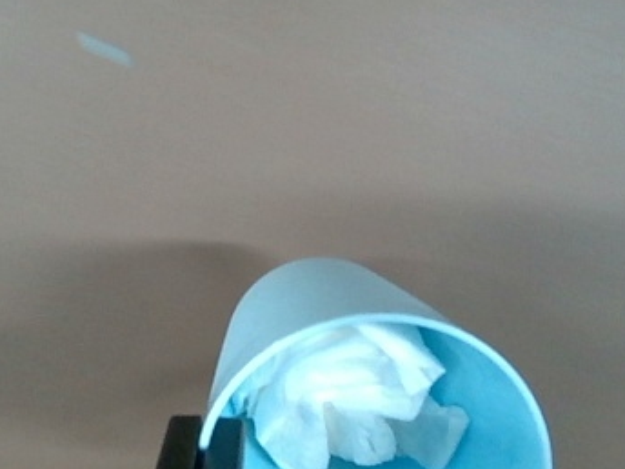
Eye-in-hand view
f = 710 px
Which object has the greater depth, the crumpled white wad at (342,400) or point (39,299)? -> point (39,299)
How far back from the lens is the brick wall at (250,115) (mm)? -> no brick wall in view
